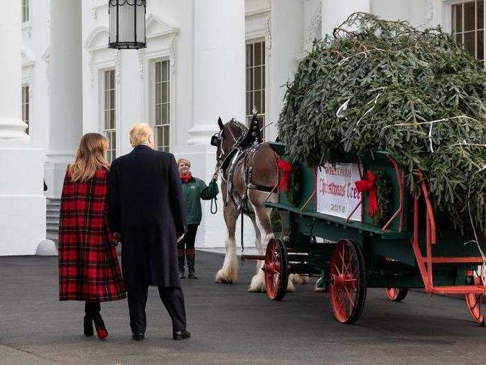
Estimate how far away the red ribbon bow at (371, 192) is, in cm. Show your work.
Edges: (368, 170), (371, 217)
Physical span ≈ 38.4 cm
Span in pixels = √((371 − 368)² + (217 − 170)²) = 47 px
Focal length ≈ 1190 px
Depth = focal length × physical span ÷ span in pixels = 1190 × 38.4 ÷ 47 = 972.3 cm
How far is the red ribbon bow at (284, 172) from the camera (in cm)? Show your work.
Edges: (284, 159), (284, 190)
Physical span ≈ 30.5 cm
Span in pixels = 190 − 159 = 31 px
Depth = focal length × physical span ÷ span in pixels = 1190 × 30.5 ÷ 31 = 1170.8 cm
